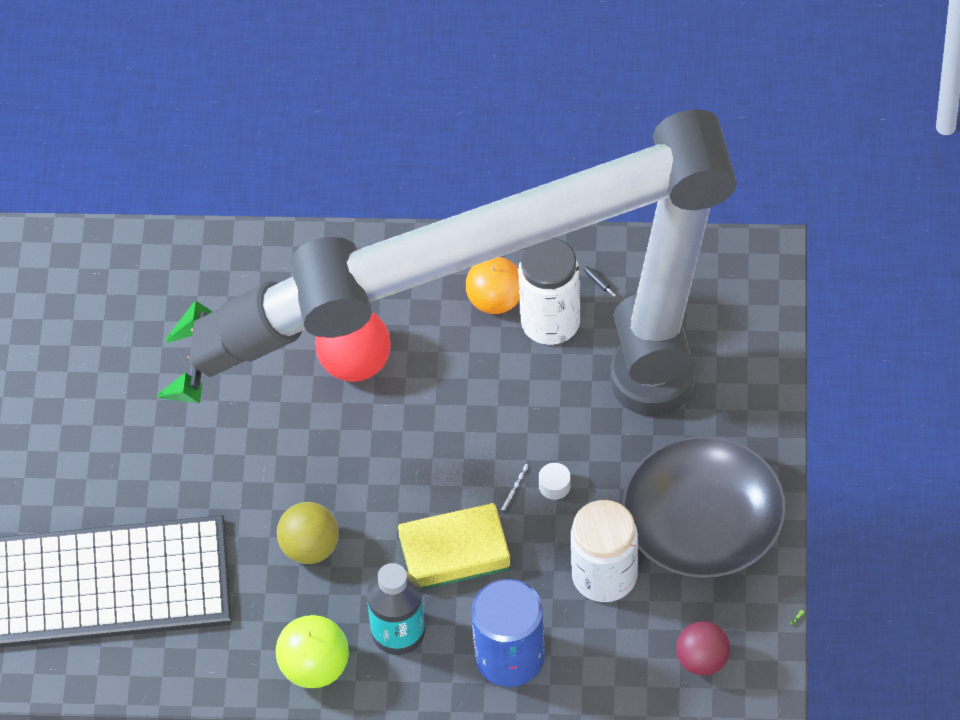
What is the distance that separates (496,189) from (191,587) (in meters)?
1.48

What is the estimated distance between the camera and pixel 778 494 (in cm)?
436.7

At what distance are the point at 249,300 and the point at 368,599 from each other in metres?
0.35

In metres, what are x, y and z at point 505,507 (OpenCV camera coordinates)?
(0.028, 0.160, 4.404)

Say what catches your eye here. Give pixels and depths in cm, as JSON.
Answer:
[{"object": "bottle", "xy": [395, 610], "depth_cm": 424.2}, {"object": "jar", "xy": [549, 291], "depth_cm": 442.3}]

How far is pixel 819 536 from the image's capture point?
212.51 inches

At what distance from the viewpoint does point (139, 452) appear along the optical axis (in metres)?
4.46

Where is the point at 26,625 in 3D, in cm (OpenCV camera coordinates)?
(-48.4, 28.3, 433.6)

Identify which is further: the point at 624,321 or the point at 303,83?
the point at 303,83

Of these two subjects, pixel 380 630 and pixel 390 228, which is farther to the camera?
pixel 390 228

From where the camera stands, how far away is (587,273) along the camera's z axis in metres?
4.56

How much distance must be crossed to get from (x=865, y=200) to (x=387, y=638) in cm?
161.3

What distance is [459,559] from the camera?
170.98 inches

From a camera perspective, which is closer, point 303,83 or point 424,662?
point 424,662

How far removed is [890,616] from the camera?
17.489ft

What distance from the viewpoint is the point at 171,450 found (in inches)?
175.64

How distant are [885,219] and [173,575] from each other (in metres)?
1.64

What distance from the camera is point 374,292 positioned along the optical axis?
409.9 centimetres
